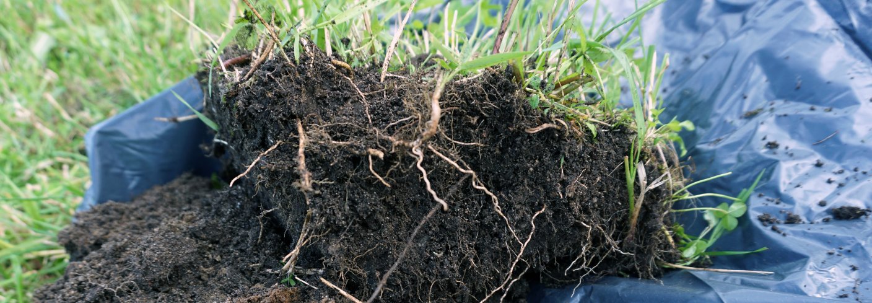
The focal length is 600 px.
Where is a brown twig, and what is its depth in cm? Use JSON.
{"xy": [716, 269], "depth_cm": 31.7}
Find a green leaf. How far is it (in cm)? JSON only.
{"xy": [491, 60], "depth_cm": 25.1}
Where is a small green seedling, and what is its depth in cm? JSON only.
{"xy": [714, 221], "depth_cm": 32.8}
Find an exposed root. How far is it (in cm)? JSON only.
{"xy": [306, 191], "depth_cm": 26.1}
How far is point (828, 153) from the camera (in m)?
0.326
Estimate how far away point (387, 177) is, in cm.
26.6
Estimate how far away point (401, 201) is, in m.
0.274
